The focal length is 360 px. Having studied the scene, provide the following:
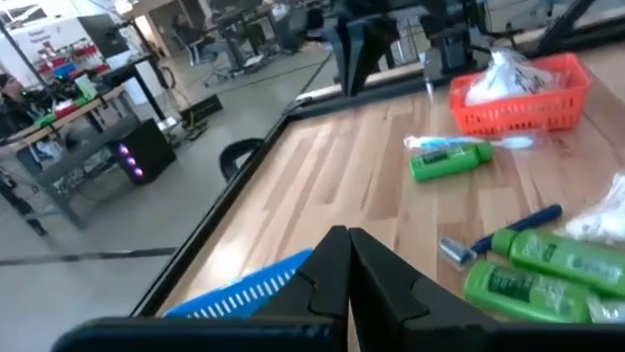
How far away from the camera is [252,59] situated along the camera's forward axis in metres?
5.506

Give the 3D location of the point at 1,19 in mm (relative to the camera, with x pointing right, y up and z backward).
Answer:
(-3141, 1581, -3700)

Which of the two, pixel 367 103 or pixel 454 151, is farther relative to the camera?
pixel 367 103

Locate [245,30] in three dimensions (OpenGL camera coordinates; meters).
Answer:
(-0.979, 2.122, -5.349)

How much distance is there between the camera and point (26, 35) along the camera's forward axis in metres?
3.635

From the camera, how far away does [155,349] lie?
0.111ft

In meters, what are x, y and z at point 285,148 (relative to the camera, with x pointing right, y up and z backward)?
(-0.054, 0.056, -0.730)

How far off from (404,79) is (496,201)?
17.25 inches

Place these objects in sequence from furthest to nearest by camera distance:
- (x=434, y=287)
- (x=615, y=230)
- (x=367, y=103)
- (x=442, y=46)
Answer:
1. (x=367, y=103)
2. (x=442, y=46)
3. (x=615, y=230)
4. (x=434, y=287)

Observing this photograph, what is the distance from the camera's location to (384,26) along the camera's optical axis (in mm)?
374

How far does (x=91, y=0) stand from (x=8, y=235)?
109.28 inches

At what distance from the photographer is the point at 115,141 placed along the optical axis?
3473mm

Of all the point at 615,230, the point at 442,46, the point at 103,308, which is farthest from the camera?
the point at 103,308

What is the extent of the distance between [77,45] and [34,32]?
37.2 cm

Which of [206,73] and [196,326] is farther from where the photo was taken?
[206,73]

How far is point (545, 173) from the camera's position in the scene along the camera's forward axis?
39.0cm

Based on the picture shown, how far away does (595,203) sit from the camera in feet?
1.086

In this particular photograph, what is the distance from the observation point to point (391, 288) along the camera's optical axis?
0.220 ft

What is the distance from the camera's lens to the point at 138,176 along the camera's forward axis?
3.601 metres

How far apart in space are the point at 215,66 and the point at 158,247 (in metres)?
3.687

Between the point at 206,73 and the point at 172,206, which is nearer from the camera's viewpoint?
the point at 172,206

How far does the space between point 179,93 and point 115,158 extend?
6.384ft

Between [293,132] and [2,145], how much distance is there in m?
3.488
